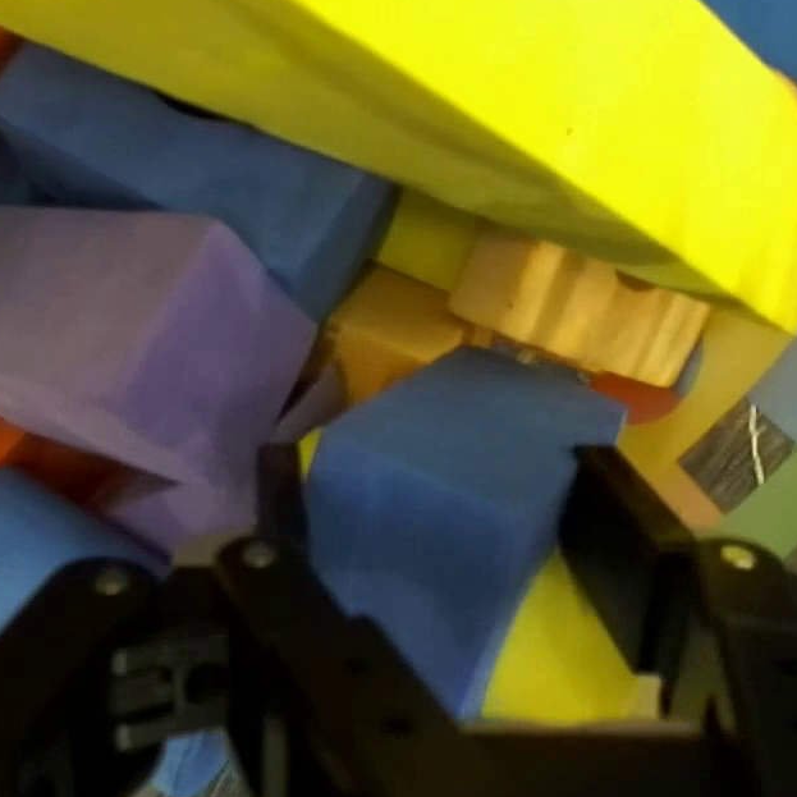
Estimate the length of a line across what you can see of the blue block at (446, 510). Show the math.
Real span ≈ 3.9 cm
Edge pixels: (319, 446), (544, 559)
Span in the image = √((544 − 319)² + (559 − 446)²) = 252 px
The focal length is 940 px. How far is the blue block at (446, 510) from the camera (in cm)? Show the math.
Depth = focal length × real span ÷ span in the image = 940 × 3.9 ÷ 252 = 14.5 cm
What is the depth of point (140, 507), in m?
0.18
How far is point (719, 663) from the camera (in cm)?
9.7
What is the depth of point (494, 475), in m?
0.15
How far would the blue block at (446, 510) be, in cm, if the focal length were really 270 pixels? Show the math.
Depth = focal length × real span ÷ span in the image = 270 × 3.9 ÷ 252 = 4.2 cm
